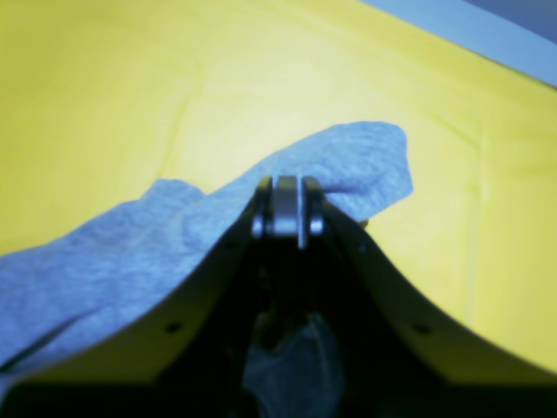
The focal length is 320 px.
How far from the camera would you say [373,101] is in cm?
27.3

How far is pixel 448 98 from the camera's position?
11.28 inches

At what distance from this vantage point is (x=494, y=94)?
29.7 cm

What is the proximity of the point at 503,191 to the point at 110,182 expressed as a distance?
31.1cm

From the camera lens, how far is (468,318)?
0.23m

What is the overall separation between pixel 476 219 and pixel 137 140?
270 millimetres

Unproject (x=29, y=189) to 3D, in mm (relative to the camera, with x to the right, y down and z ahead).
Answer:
(-157, -12, 207)

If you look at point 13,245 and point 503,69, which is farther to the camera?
point 503,69

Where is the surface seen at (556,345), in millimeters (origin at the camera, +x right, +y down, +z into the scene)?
(213, 104, 230)

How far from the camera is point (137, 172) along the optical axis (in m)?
0.22

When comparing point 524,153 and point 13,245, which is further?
point 524,153

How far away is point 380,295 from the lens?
2.56 inches

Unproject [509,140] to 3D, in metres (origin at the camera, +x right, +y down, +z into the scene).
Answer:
(0.215, -0.064, 0.284)

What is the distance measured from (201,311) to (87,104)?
228 millimetres

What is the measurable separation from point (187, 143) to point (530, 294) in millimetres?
289

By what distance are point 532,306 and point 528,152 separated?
0.461 ft

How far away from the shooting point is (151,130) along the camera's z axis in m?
0.23

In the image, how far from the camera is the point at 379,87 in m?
0.28

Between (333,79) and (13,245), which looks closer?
(13,245)

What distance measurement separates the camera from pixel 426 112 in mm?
278

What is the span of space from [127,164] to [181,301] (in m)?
0.18
